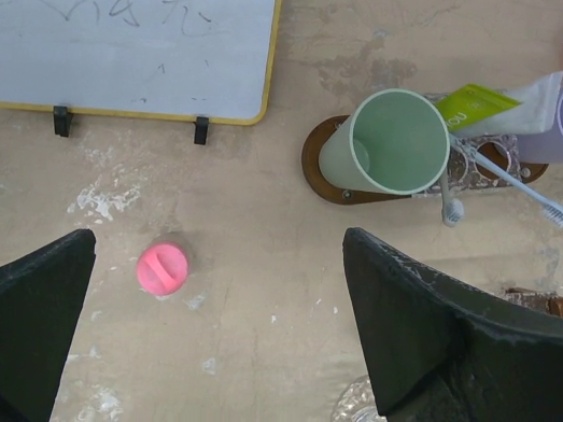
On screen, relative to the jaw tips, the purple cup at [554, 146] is higher.
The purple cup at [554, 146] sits 40.7 cm from the gripper's fingertips.
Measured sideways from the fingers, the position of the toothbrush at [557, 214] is 27.9 cm right.
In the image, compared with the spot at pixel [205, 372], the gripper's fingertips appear higher.
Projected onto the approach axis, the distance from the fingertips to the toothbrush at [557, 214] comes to 12.5 cm.
